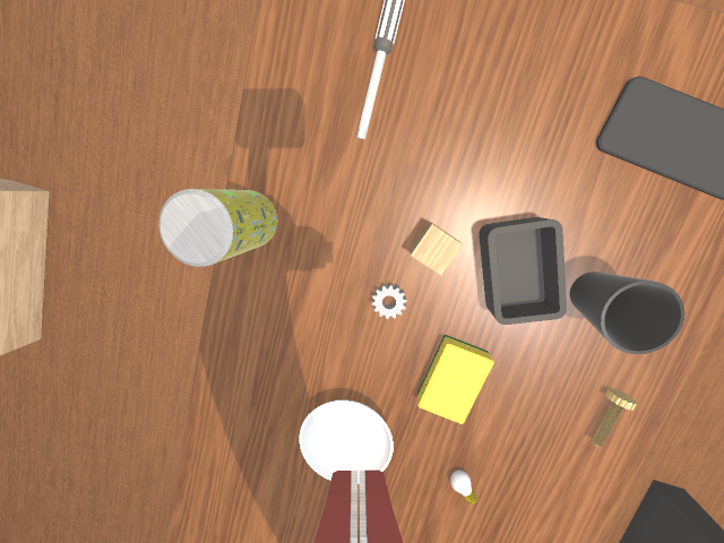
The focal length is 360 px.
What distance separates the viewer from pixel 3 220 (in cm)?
117.3

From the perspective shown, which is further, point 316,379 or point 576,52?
point 316,379

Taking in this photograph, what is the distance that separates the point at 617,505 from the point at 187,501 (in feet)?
1.882

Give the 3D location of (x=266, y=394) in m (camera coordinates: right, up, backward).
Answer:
(-0.124, -0.159, -0.470)

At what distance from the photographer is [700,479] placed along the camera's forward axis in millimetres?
1273

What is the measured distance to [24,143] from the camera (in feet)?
4.178

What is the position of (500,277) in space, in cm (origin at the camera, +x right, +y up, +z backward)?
(15.4, -0.7, -40.4)

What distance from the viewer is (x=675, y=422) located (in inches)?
48.80

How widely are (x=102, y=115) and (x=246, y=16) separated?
0.592 metres

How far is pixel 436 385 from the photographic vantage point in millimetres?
411

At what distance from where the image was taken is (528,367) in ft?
1.396

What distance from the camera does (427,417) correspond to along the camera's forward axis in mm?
453

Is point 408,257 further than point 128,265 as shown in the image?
No

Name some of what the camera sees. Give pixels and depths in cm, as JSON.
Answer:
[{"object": "cup", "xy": [630, 311], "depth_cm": 36.8}, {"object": "screwdriver", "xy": [382, 50], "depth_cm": 35.7}, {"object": "gear", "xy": [386, 308], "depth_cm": 41.4}, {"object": "tray", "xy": [524, 269], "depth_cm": 39.9}, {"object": "bowl", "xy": [345, 439], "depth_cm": 46.7}, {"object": "can", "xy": [215, 224], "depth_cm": 30.1}]

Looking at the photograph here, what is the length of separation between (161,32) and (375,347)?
1285 millimetres

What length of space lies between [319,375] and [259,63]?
36.3 centimetres

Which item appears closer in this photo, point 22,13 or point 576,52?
point 576,52

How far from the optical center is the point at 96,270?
1.349 meters
